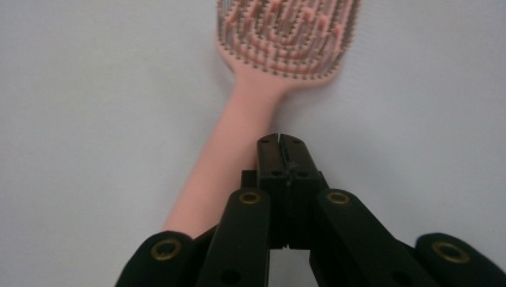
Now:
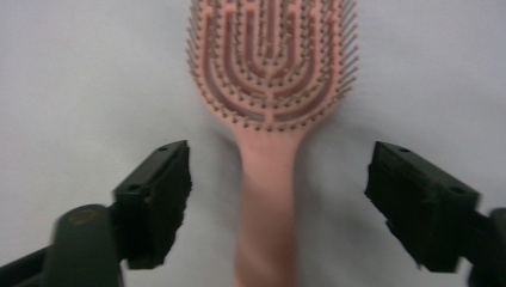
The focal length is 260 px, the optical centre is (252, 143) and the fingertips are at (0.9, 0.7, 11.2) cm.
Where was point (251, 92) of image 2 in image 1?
[258, 46]
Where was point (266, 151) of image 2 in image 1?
[257, 82]
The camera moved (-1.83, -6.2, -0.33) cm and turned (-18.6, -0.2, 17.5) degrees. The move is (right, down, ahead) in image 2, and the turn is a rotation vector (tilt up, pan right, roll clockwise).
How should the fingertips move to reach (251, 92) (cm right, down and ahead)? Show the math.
Same point in image 1: (258, 46)
Lens distortion: small
With the camera's turn undone = (258, 46) rotated by (18.6, 0.2, -17.5) degrees = (210, -63)
Shift in y = -63 - 92 = -155 px
Pixels from centre = -63 - 143 = -206 px
Depth = (focal length × move down - pixels from centre × move ahead) / shift = (260 × (-6.2) - (-206) × (-0.33)) / (-155) = (-1612 - 67.98) / (-155) = -1679.98 / (-155) = 10.8 cm
Right of the camera = (x - centre x) × depth / focal length = (251 - 252) × 10.8 / 260 = 0.0 cm
Down from the camera = (y - centre y) × depth / focal length = (92 - 143) × 10.8 / 260 = -2.1 cm
From the fingertips = (right, down, depth) - fingertips = (0.0, -2.1, 10.8) - (0.9, 0.7, 11.2) = (-0.9, -2.8, -0.4) cm
Between the fingers? no
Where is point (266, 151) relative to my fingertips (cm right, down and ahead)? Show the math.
Same point in image 1: (257, 82)
Lens distortion: small
With the camera's turn undone = (257, 82) rotated by (18.6, 0.2, -17.5) degrees = (223, -15)
Shift in y = -15 - 151 = -166 px
Pixels from centre = -15 - 143 = -158 px
Depth = (focal length × move down - pixels from centre × move ahead) / shift = (260 × (-6.2) - (-158) × (-0.33)) / (-166) = (-1612 - 52.14) / (-166) = -1664.14 / (-166) = 10.0 cm
Right of the camera = (x - centre x) × depth / focal length = (266 - 252) × 10.0 / 260 = 0.5 cm
Down from the camera = (y - centre y) × depth / focal length = (151 - 143) × 10.0 / 260 = 0.3 cm
From the fingertips = (right, down, depth) - fingertips = (0.5, 0.3, 10.0) - (0.9, 0.7, 11.2) = (-0.4, -0.4, -1.2) cm
Between the fingers? yes
